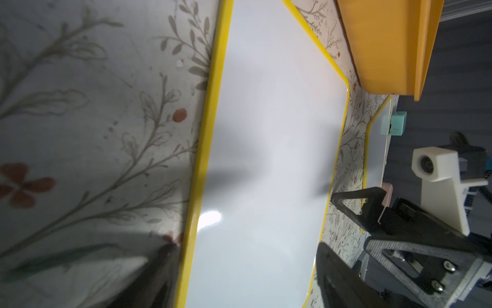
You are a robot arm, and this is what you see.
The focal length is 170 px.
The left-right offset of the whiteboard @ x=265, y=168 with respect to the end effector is 0.016 m right.
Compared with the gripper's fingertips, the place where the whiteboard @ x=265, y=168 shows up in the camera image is higher.
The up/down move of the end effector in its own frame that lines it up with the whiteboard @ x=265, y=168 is 0.015 m up.
